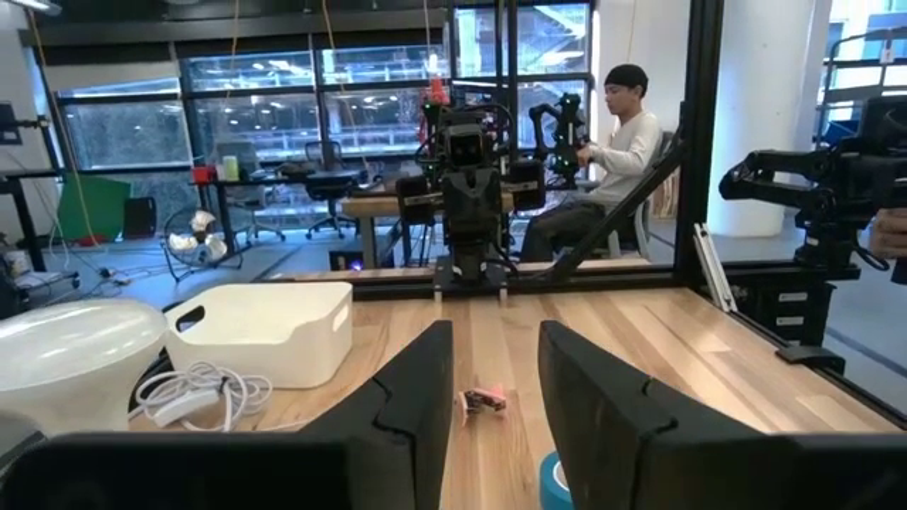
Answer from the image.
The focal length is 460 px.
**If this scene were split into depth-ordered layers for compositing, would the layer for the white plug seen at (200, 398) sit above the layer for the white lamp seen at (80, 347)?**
No.

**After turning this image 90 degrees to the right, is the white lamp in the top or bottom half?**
Top.

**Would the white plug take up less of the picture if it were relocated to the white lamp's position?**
No.

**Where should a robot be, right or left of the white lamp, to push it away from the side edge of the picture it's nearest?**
Left.

